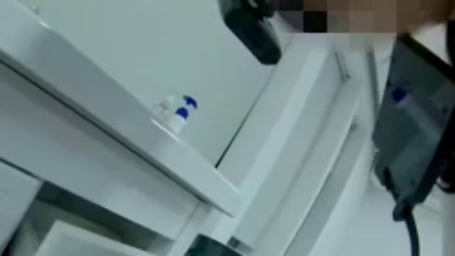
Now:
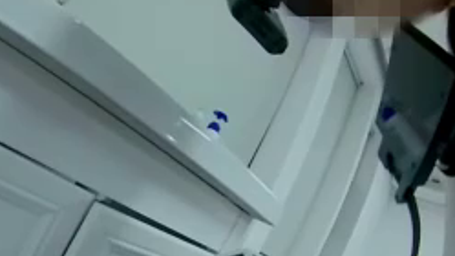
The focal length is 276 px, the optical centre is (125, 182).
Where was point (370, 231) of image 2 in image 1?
[344, 226]
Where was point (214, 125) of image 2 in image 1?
[182, 110]
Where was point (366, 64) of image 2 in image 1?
[352, 62]
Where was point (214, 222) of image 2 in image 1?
[170, 213]
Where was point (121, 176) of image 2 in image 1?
[69, 165]
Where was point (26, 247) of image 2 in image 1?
out of view
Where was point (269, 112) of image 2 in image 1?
[249, 102]
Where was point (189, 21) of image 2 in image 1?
[172, 3]
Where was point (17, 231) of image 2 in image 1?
out of view
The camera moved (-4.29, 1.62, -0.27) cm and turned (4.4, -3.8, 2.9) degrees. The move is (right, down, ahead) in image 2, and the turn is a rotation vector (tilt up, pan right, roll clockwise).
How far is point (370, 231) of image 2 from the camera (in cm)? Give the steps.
Match in image 1: (344, 226)
Lens distortion: too large to triangulate
Estimated depth: about 268.2 cm
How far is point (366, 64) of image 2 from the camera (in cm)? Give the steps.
Match in image 1: (352, 62)
Lens distortion: too large to triangulate
Estimated depth: about 182.7 cm
